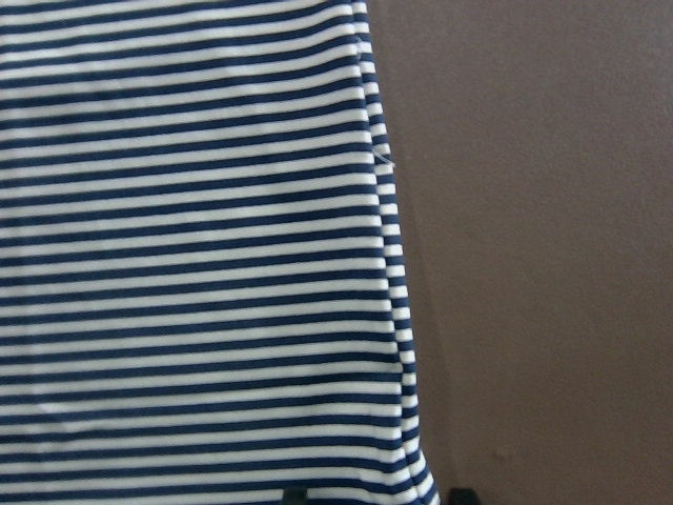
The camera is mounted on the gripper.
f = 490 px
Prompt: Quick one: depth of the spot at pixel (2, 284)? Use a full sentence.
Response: The distance from the camera to the spot at pixel (2, 284) is 15.5 cm.

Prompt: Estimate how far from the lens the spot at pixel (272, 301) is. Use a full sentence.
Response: The distance between the lens and the spot at pixel (272, 301) is 15.1 cm.

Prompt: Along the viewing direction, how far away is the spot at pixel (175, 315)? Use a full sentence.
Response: Looking through the camera, the spot at pixel (175, 315) is about 15.2 cm away.

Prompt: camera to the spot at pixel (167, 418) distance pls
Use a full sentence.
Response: Looking through the camera, the spot at pixel (167, 418) is about 15.0 cm away.

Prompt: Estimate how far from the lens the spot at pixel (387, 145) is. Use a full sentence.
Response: The spot at pixel (387, 145) appears at a camera distance of 15.3 cm.

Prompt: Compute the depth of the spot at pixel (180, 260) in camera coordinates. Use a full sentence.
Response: The camera sees the spot at pixel (180, 260) at a depth of 15.3 cm.

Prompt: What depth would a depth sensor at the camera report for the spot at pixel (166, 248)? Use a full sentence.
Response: The distance between the lens and the spot at pixel (166, 248) is 15.3 cm.

